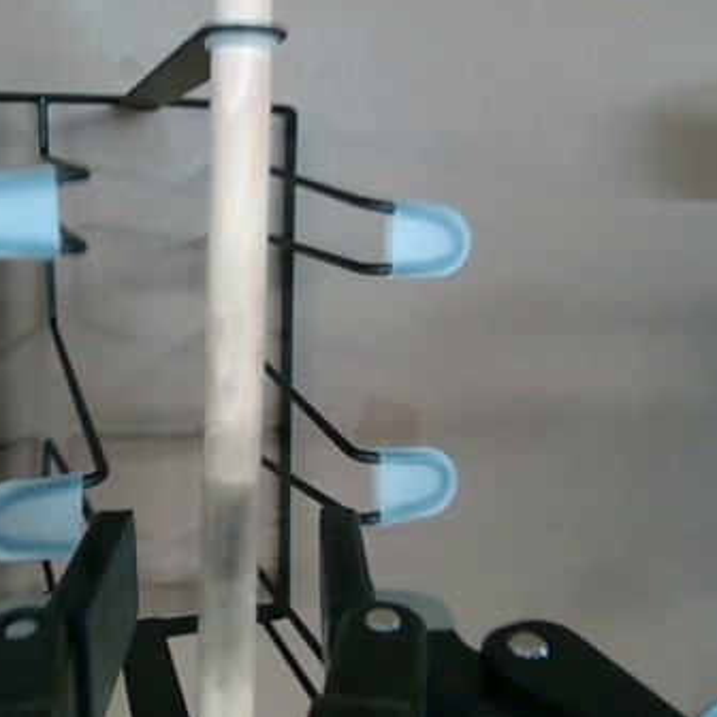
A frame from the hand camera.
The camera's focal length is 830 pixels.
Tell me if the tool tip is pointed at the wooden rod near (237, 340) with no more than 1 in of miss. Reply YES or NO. NO.
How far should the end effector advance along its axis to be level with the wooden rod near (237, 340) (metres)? 0.024
